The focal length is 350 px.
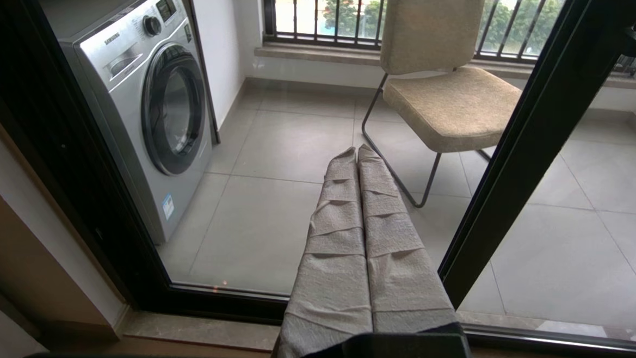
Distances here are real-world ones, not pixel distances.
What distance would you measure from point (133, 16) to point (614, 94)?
2.493 m

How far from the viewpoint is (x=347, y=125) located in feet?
6.535

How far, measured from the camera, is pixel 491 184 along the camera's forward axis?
0.680m

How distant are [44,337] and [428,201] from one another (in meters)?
1.548

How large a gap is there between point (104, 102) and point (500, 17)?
78.80 inches

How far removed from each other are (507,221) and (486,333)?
577 millimetres

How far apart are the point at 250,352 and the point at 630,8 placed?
3.824 ft

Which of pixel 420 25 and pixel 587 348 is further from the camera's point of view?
pixel 420 25

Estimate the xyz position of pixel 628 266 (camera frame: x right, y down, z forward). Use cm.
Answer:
(125.5, 35.5, 135.5)

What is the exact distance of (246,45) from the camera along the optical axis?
2.051 m

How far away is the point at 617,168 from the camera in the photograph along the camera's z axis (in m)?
1.779

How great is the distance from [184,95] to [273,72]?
0.896 metres

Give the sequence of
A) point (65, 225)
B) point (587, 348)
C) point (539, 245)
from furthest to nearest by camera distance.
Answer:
1. point (539, 245)
2. point (587, 348)
3. point (65, 225)

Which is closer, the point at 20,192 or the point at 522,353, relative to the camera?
the point at 20,192

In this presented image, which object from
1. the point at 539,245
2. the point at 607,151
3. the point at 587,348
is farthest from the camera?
the point at 607,151

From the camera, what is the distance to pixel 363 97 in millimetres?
2166

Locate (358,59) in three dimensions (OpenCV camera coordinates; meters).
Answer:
(0.235, -0.694, 2.024)

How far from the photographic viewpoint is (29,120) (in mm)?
709

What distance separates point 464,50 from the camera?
1.719 m

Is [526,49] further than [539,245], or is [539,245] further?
[526,49]

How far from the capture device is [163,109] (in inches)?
46.91

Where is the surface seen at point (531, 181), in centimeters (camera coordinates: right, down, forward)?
(40.1, 0.5, 64.0)

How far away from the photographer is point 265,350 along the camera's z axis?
108.6 cm
